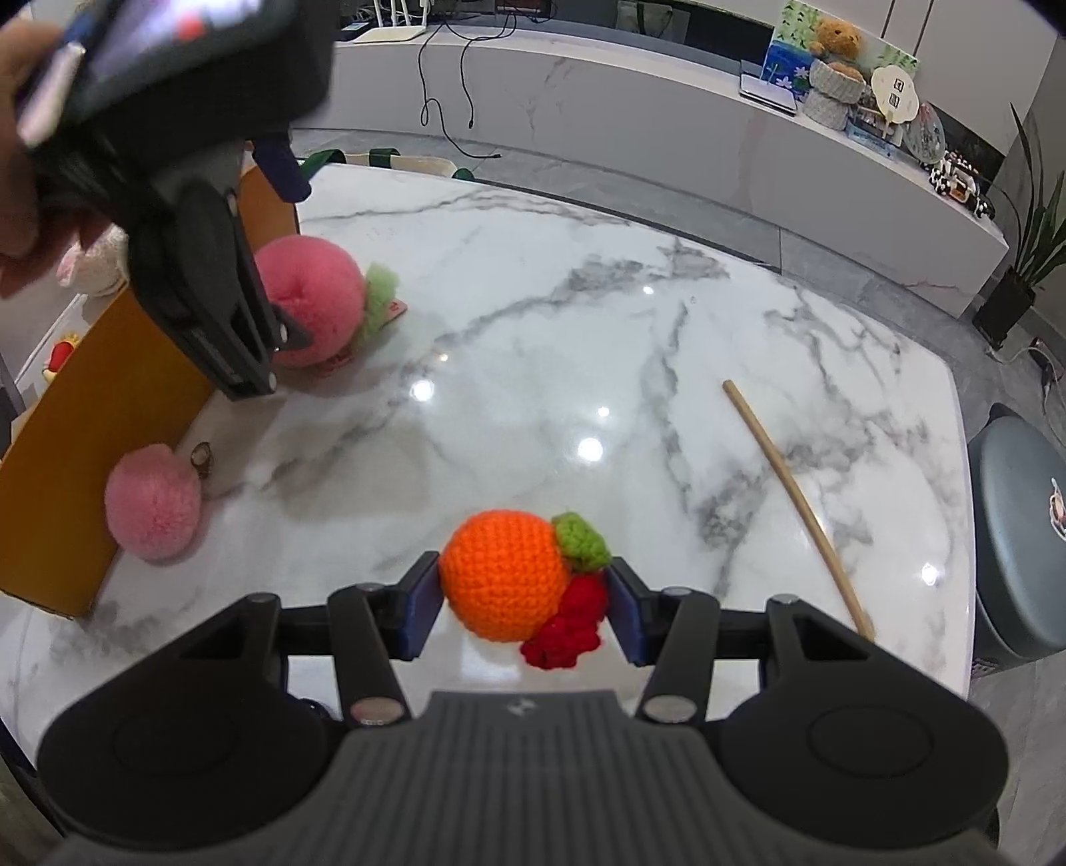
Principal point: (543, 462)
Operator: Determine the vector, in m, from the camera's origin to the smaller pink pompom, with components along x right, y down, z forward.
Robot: (-0.188, 0.032, 0.199)
